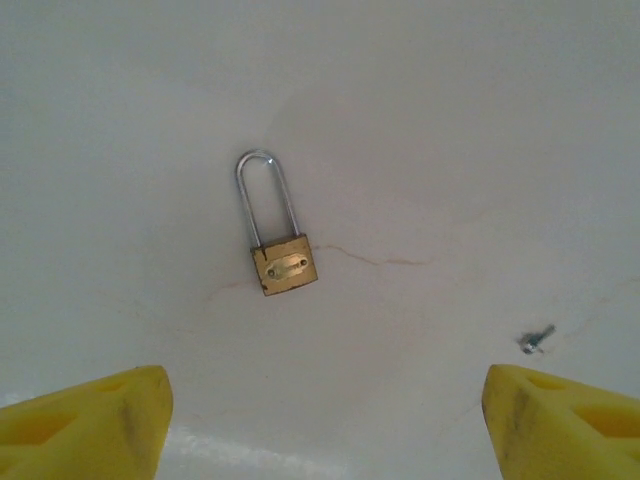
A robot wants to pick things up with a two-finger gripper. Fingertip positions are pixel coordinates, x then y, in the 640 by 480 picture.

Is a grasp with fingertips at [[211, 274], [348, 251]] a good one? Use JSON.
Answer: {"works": true}

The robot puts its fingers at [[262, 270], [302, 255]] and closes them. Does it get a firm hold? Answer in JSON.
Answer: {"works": false, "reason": "too_narrow"}

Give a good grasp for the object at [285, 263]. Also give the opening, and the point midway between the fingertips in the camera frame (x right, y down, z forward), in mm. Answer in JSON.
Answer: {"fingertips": [[234, 278], [327, 247]], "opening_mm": 52, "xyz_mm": [-20, 12, 210]}

